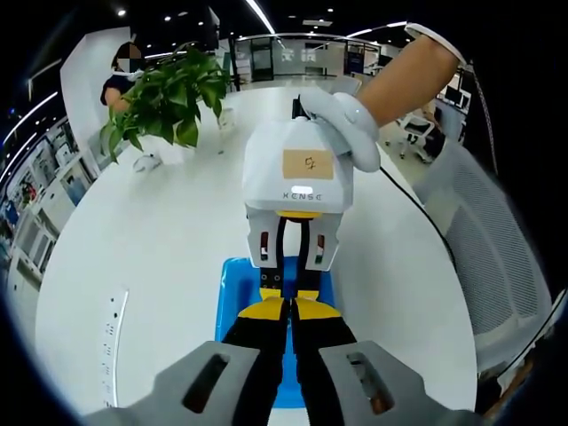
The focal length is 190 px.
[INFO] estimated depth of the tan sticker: 9 centimeters.
